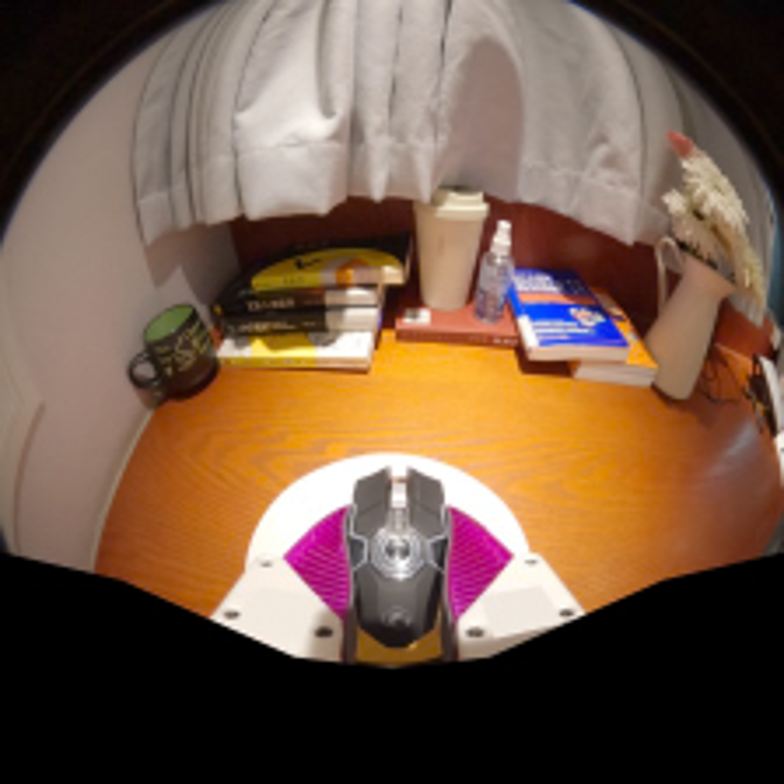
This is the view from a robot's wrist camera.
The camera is twenty-five centimetres above the tabletop.
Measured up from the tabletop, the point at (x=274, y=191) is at twenty-two centimetres.
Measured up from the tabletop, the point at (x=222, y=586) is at zero centimetres.
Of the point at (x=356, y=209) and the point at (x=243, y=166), the point at (x=243, y=166) is higher.
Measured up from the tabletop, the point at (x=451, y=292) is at six centimetres.
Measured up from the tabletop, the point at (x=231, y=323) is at five centimetres.
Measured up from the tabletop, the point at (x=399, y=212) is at thirteen centimetres.
